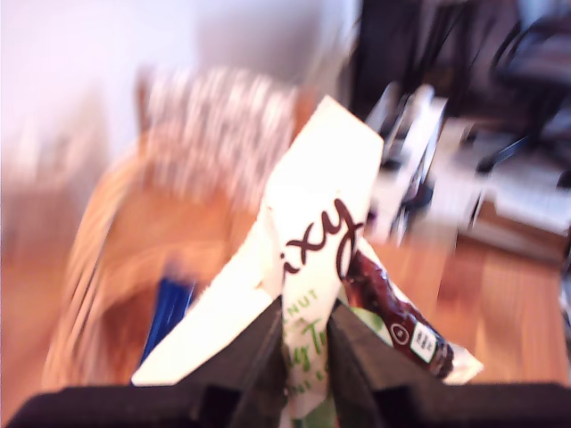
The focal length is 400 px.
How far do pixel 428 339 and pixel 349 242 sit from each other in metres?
0.07

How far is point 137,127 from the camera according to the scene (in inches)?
29.65

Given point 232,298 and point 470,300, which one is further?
point 470,300

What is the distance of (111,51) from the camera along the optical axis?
2.221ft

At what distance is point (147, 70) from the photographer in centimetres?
74.9

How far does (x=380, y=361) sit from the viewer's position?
87 millimetres

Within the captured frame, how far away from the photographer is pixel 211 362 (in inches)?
3.48

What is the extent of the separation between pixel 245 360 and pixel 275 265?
1.44 inches

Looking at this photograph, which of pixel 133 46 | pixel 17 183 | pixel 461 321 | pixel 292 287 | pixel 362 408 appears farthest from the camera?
pixel 133 46

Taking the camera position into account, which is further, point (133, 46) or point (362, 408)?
point (133, 46)

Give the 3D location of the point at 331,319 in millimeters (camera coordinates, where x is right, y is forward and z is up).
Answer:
(11, 111, -28)

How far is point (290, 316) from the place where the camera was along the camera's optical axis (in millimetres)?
111

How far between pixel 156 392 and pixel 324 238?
7.0 cm

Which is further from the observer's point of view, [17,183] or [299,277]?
[17,183]

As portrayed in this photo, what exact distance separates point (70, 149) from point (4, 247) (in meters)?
0.17

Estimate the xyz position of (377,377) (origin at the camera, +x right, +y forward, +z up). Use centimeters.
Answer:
(1.7, 8.1, -3.2)

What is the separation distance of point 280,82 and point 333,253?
1.11 metres

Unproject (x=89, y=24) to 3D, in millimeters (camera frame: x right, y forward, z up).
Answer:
(-316, 633, 304)

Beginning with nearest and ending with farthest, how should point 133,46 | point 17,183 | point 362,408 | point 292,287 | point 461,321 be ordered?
point 362,408 → point 292,287 → point 461,321 → point 17,183 → point 133,46

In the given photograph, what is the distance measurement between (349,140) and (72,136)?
2.106 ft

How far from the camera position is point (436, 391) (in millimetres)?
56

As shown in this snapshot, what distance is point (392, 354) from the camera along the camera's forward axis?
90mm

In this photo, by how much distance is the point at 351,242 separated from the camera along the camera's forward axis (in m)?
0.12
